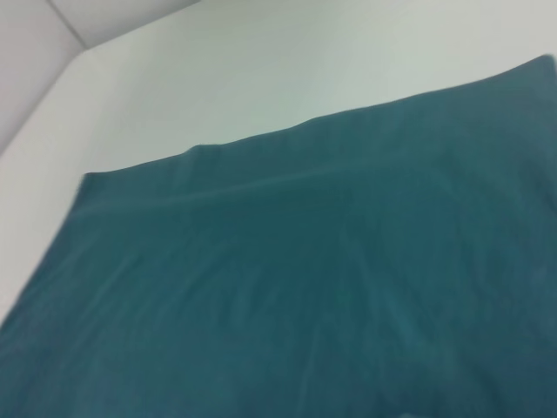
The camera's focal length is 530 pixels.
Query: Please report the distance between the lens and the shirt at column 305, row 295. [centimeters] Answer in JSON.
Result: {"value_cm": 37.9}
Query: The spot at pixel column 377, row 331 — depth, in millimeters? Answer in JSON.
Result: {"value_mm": 334}
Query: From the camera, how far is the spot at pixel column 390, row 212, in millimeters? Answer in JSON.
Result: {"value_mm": 395}
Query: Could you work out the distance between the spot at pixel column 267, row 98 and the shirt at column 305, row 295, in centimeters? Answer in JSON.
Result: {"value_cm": 28.9}
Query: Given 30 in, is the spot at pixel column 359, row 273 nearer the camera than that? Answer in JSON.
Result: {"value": true}
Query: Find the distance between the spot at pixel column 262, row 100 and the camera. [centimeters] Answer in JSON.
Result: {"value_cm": 60.0}
